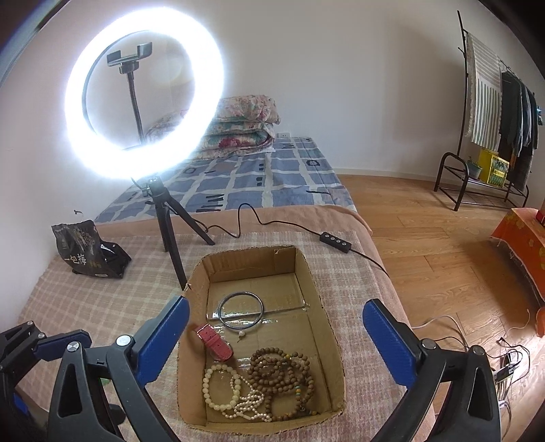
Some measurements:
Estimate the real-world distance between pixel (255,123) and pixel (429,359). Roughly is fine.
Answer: ~108 cm.
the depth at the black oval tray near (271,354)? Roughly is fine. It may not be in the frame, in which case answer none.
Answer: none
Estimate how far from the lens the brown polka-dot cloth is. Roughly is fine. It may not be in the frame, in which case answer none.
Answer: none
